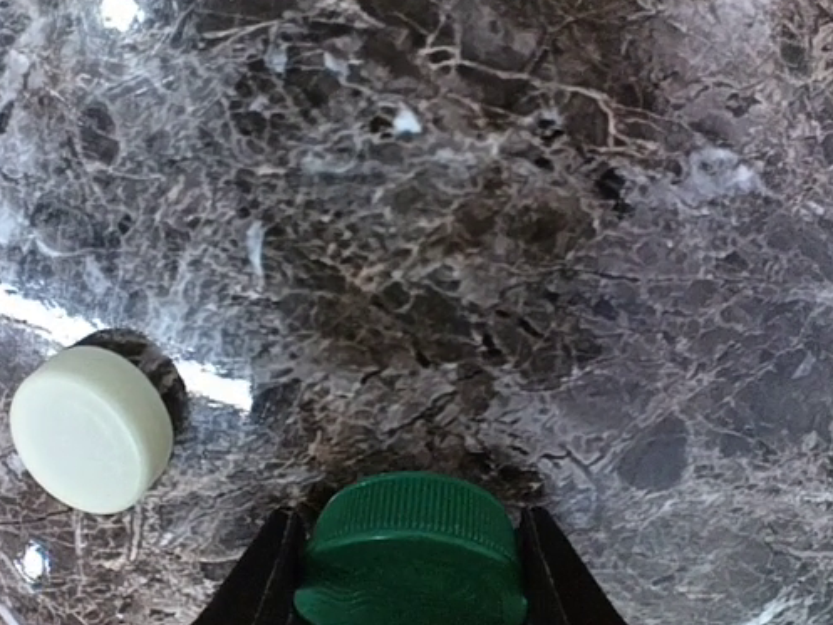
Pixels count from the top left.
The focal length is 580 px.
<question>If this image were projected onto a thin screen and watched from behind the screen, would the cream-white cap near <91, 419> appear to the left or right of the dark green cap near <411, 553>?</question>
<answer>Right.</answer>
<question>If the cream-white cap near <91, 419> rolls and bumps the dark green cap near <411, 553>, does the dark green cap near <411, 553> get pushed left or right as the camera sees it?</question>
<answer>Right.</answer>
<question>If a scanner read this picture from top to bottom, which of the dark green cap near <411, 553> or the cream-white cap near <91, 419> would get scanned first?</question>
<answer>The cream-white cap.</answer>
